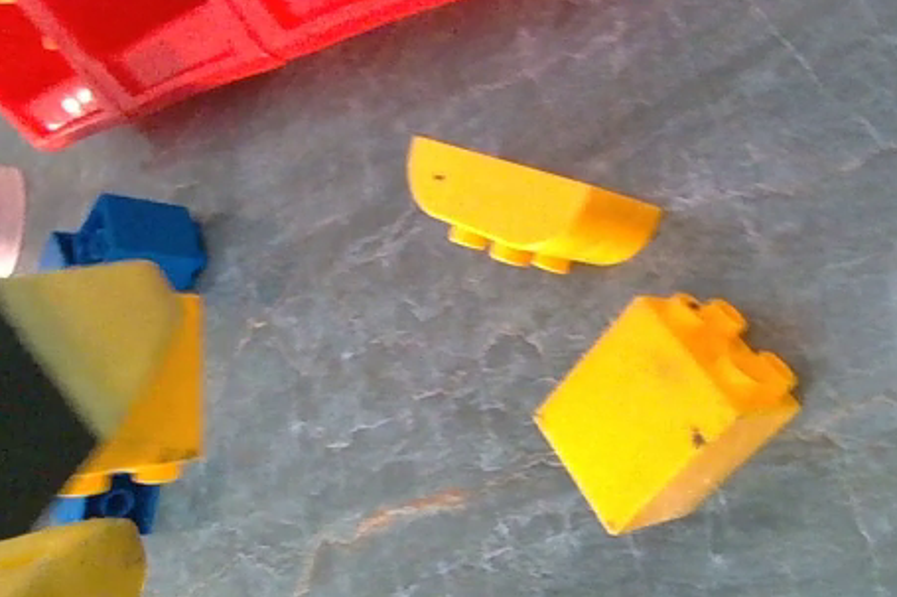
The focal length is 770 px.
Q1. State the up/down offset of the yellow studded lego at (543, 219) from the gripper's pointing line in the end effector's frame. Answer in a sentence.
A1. Nudge it 0.5 centimeters up.

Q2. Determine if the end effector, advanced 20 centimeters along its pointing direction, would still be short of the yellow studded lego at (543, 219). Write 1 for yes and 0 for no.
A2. 0

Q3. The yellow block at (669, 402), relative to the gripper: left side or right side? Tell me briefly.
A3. Should be right.

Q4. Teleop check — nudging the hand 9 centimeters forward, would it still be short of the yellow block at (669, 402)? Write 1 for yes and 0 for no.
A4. 0

